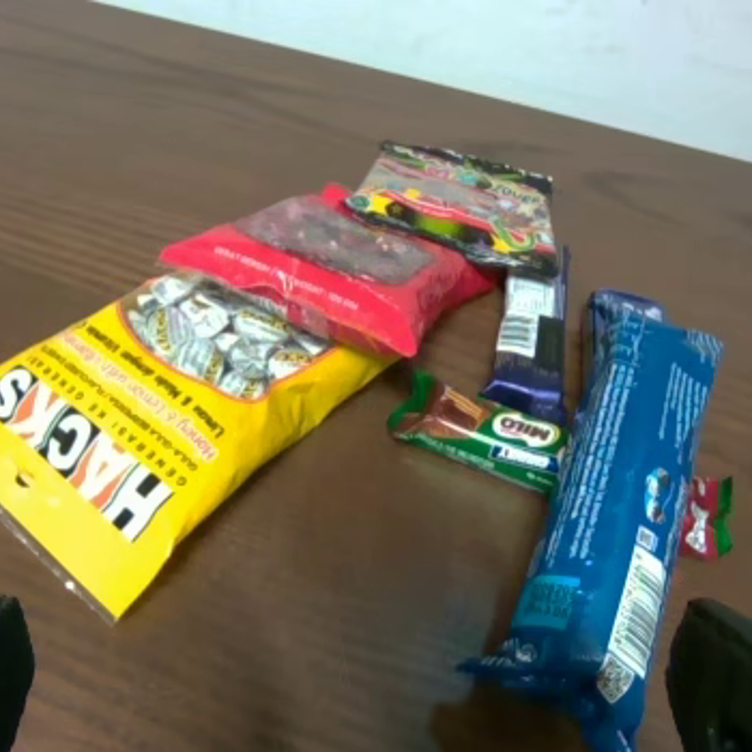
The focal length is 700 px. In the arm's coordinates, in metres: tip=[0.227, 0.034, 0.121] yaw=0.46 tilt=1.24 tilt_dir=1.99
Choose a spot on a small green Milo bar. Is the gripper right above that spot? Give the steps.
Small green Milo bar: at (480, 430)
Spot straight below the gripper: below the picture
Error right in the picture: about 0.072 m
Error up in the picture: about 0.145 m
Picture right, in the arm's axes = (cos(yaw), sin(yaw)) = (cos(0.46), sin(0.46)) = (0.896, 0.444)
Picture up, in the arm's axes = (-sin(yaw), cos(yaw)) = (-0.444, 0.896)
Move = error right * picture right + error up * picture up = 0.072 * (0.896, 0.444) + 0.145 * (-0.444, 0.896) = (0.000, 0.162) m
Goal = tip + move = (0.227, 0.034) + (0.000, 0.162) = (0.227, 0.196) m
Length of the move = sqrt(0.000^2 + 0.162^2) = 0.162 m
Lined up (within 0.02 m)? 0.162 >= 0.02, so no
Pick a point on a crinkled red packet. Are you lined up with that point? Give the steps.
Crinkled red packet: at (321, 271)
Spot straight below the gripper: below the picture
Error right in the picture: about 0.000 m
Error up in the picture: about 0.185 m
Picture right, in the arm's axes = (cos(yaw), sin(yaw)) = (cos(0.46), sin(0.46)) = (0.896, 0.444)
Picture up, in the arm's axes = (-sin(yaw), cos(yaw)) = (-0.444, 0.896)
Move = error right * picture right + error up * picture up = 0.000 * (0.896, 0.444) + 0.185 * (-0.444, 0.896) = (-0.082, 0.166) m
Goal = tip + move = (0.227, 0.034) + (-0.082, 0.166) = (0.145, 0.200) m
Length of the move = sqrt((-0.082)^2 + 0.166^2) = 0.185 m
Lined up (within 0.02 m)? 0.185 >= 0.02, so no
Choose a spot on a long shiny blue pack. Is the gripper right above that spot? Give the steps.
Long shiny blue pack: at (622, 516)
Spot straight below the gripper: below the picture
Error right in the picture: about 0.101 m
Error up in the picture: about 0.085 m
Picture right, in the arm's axes = (cos(yaw), sin(yaw)) = (cos(0.46), sin(0.46)) = (0.896, 0.444)
Picture up, in the arm's axes = (-sin(yaw), cos(yaw)) = (-0.444, 0.896)
Move = error right * picture right + error up * picture up = 0.101 * (0.896, 0.444) + 0.085 * (-0.444, 0.896) = (0.053, 0.121) m
Goal = tip + move = (0.227, 0.034) + (0.053, 0.121) = (0.280, 0.155) m
Length of the move = sqrt(0.053^2 + 0.121^2) = 0.132 m
Lined up (within 0.02 m)? 0.132 >= 0.02, so no
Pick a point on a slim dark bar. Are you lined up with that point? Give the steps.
Slim dark bar: at (527, 334)
Spot straight below the gripper: below the picture
Error right in the picture: about 0.102 m
Error up in the picture: about 0.207 m
Picture right, in the arm's axes = (cos(yaw), sin(yaw)) = (cos(0.46), sin(0.46)) = (0.896, 0.444)
Picture up, in the arm's axes = (-sin(yaw), cos(yaw)) = (-0.444, 0.896)
Move = error right * picture right + error up * picture up = 0.102 * (0.896, 0.444) + 0.207 * (-0.444, 0.896) = (-0.001, 0.231) m
Goal = tip + move = (0.227, 0.034) + (-0.001, 0.231) = (0.226, 0.265) m
Length of the move = sqrt((-0.001)^2 + 0.231^2) = 0.231 m
Lined up (within 0.02 m)? 0.231 >= 0.02, so no
